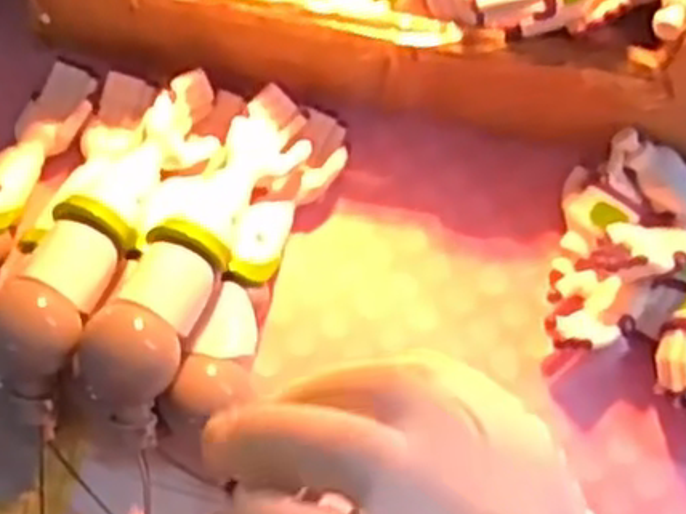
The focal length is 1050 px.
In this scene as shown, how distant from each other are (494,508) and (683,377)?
17.3 centimetres

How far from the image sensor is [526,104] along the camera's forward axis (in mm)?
437

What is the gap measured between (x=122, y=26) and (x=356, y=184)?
0.122 metres

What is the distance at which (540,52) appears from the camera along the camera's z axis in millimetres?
422

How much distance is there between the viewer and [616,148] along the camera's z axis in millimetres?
452

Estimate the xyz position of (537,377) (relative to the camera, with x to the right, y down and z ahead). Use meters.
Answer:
(0.077, 0.049, 0.438)

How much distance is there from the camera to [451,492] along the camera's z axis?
0.868 feet

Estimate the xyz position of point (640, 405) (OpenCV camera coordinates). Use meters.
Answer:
(0.117, 0.060, 0.439)

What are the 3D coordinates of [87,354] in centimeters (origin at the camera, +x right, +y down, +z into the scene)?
(-9.2, 3.5, 36.5)

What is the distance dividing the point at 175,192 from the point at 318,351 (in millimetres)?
89

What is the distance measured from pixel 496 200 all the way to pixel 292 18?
0.389ft

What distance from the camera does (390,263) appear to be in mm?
453

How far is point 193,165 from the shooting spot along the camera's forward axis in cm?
43.7

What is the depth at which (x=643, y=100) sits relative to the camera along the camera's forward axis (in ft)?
1.415

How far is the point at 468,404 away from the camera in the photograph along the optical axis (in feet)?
0.939

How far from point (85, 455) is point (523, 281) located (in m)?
0.195

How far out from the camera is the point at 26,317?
361mm
